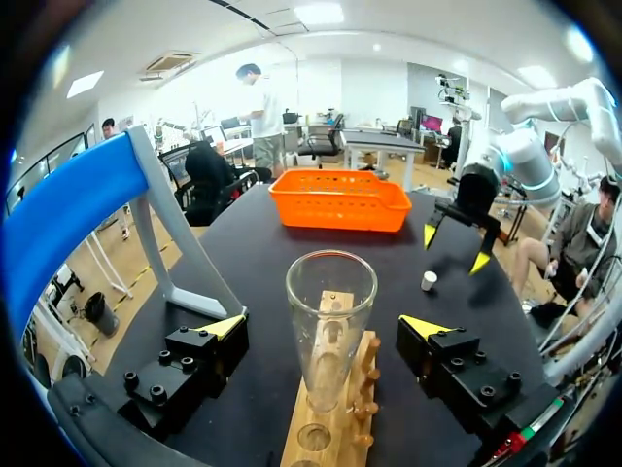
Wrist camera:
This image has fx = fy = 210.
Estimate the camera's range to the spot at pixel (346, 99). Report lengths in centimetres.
398.2 centimetres

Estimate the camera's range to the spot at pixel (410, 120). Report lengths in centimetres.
387.9 centimetres

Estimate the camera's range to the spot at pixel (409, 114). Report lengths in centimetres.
396.0 centimetres

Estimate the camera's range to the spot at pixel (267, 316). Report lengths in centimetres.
27.4 centimetres

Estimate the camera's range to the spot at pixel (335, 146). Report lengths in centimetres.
234.4 centimetres

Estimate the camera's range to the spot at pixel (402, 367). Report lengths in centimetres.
20.5 centimetres

